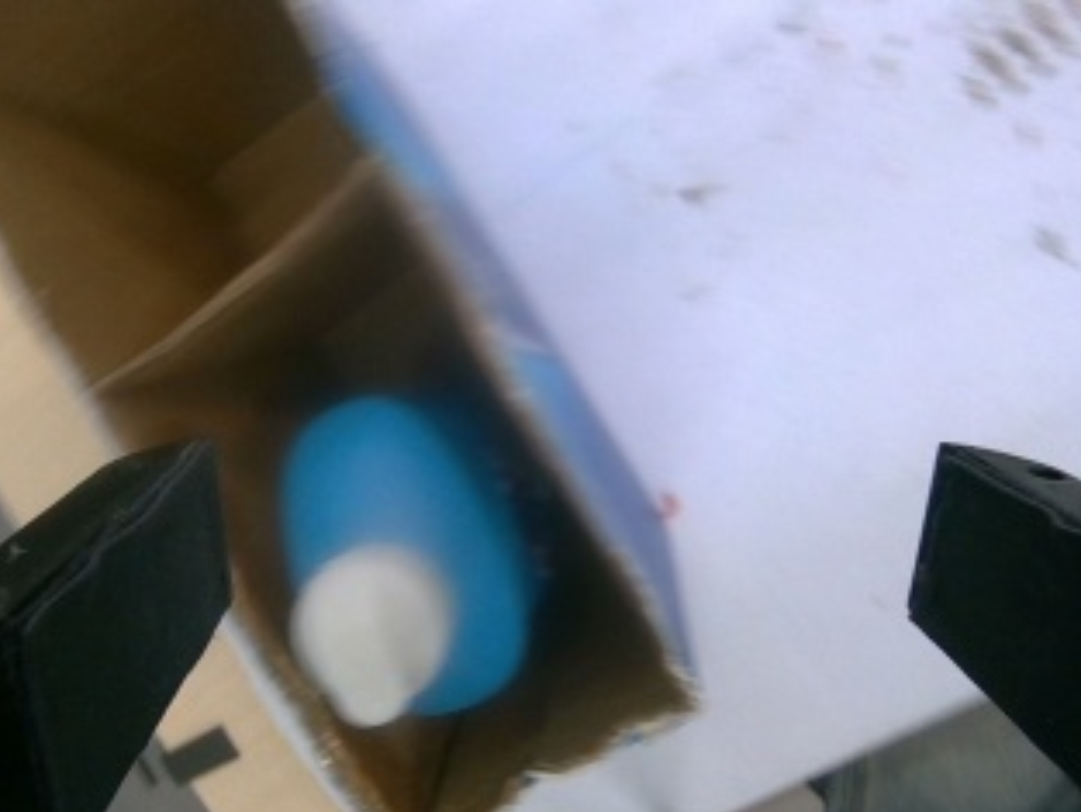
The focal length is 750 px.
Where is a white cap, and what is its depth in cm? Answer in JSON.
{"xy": [371, 613], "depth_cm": 14.9}
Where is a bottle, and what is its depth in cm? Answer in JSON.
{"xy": [412, 568], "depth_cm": 16.0}
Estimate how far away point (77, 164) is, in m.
0.249
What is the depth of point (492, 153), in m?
0.328
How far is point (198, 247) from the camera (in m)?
0.299
